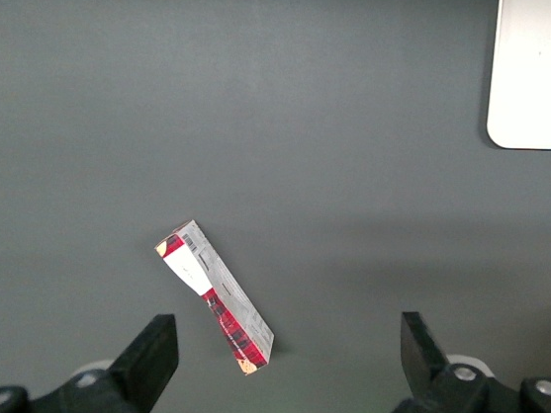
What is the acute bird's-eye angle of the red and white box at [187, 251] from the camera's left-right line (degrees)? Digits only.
56
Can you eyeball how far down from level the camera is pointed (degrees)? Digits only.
75
